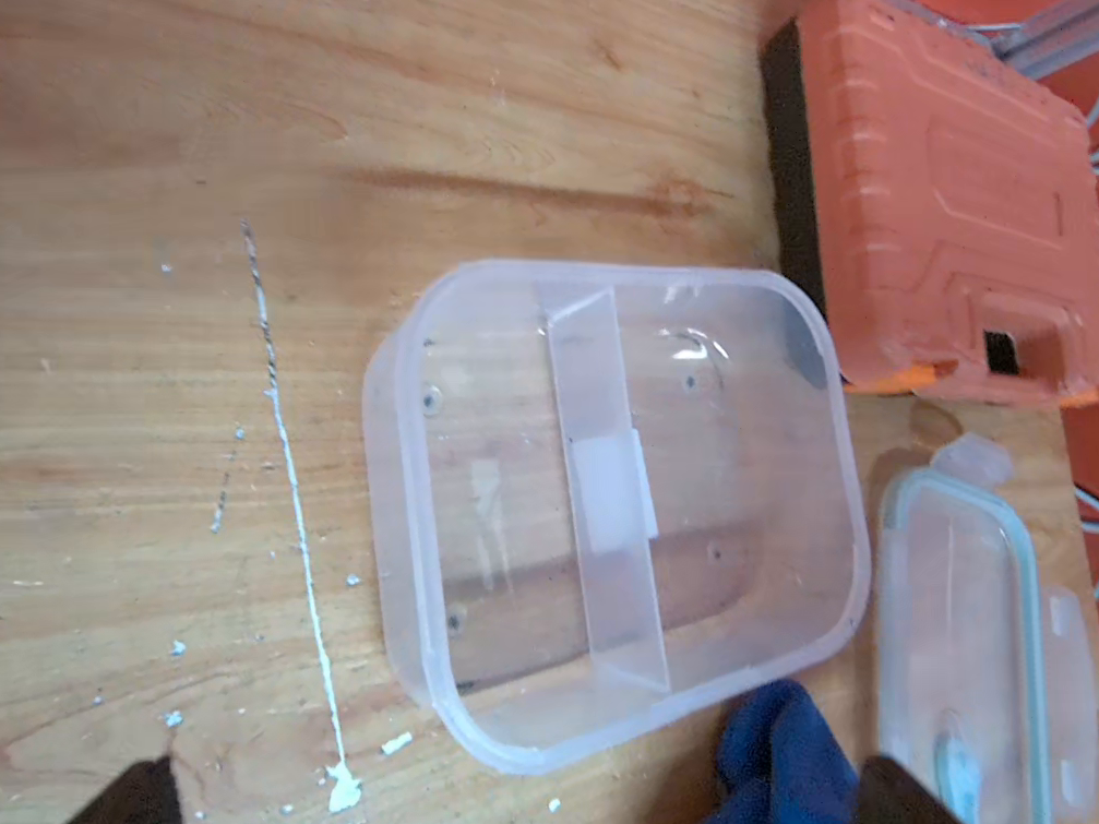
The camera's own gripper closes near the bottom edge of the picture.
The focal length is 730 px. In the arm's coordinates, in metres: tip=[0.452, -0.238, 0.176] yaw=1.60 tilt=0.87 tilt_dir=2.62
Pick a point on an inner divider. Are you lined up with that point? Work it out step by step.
Inner divider: at (613, 506)
Going straight down, the gripper lands at: (233, 668)
Error right in the image ≈ 0.147 m
Error up in the image ≈ 0.052 m
Image right, in the arm's axes = (cos(yaw), sin(yaw)) = (cos(1.60), sin(1.60)) = (-0.029, 1.000)
Image up, in the arm's axes = (-sin(yaw), cos(yaw)) = (-1.000, -0.029)
Move = error right · image right + error up · image up = 0.147 · (-0.029, 1.000) + 0.052 · (-1.000, -0.029) = (-0.056, 0.145) m
Goal = tip + move = (0.452, -0.238) + (-0.056, 0.145) = (0.396, -0.093) m
Distance to move = √((-0.056)² + 0.145²) = 0.155 m
Lined up (within 0.02 m)? 0.155 ≥ 0.02, so no
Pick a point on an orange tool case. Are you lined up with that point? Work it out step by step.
Orange tool case: at (941, 199)
Going straight down, the gripper lands at: (233, 668)
Error right in the image ≈ 0.321 m
Error up in the image ≈ 0.203 m
Image right, in the arm's axes = (cos(yaw), sin(yaw)) = (cos(1.60), sin(1.60)) = (-0.029, 1.000)
Image up, in the arm's axes = (-sin(yaw), cos(yaw)) = (-1.000, -0.029)
Move = error right · image right + error up · image up = 0.321 · (-0.029, 1.000) + 0.203 · (-1.000, -0.029) = (-0.212, 0.315) m
Goal = tip + move = (0.452, -0.238) + (-0.212, 0.315) = (0.240, 0.077) m
Distance to move = √((-0.212)² + 0.315²) = 0.380 m
Lined up (within 0.02 m)? 0.380 ≥ 0.02, so no
